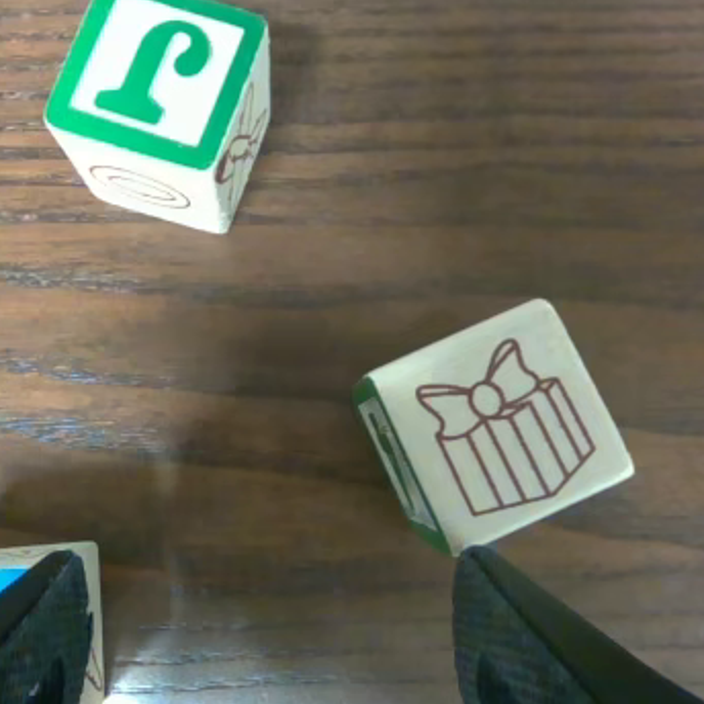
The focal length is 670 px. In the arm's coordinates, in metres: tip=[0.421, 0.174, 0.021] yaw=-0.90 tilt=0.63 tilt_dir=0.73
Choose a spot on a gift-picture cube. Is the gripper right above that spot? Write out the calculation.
Gift-picture cube: pixel (484, 414)
Going straight down, the gripper lands at: (267, 575)
Gap right in the picture: about 0.033 m
Gap up in the picture: about 0.027 m
Picture right, in the arm's axes = (cos(yaw), sin(yaw)) = (cos(-0.90), sin(-0.90)) = (0.622, -0.783)
Picture up, in the arm's axes = (-sin(yaw), cos(yaw)) = (0.783, 0.622)
Move = gap right * picture right + gap up * picture up = 0.033 * (0.622, -0.783) + 0.027 * (0.783, 0.622) = (0.042, -0.009) m
Target = tip + move = (0.421, 0.174) + (0.042, -0.009) = (0.463, 0.165) m
Distance to move = sqrt(0.042^2 + (-0.009)^2) = 0.043 m
Lined up (within 0.02 m)? 0.043 >= 0.02, so no
